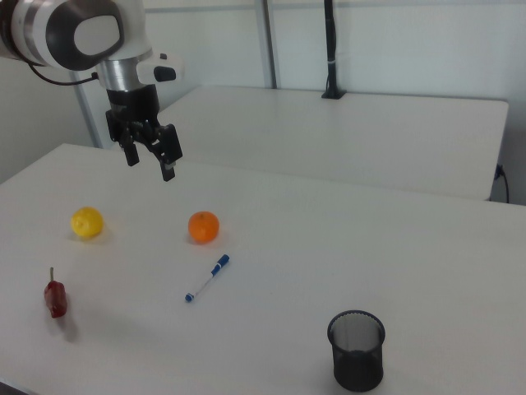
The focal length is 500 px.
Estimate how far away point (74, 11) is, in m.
0.622
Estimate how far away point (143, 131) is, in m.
0.811
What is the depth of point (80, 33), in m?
0.629
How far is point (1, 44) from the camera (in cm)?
67.2
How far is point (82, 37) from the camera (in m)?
0.632
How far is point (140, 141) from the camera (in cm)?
83.3
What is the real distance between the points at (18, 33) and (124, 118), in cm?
19.1
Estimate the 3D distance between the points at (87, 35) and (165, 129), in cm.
19.3
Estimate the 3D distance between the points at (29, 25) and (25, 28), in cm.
0.7
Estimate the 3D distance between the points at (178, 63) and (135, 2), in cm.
10.4
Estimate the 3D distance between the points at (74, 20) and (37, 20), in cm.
4.6
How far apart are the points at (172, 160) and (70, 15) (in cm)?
26.8
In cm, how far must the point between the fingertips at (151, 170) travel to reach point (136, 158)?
4.5
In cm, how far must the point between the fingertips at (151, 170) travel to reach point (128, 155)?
5.0
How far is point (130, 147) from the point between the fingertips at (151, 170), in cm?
5.6
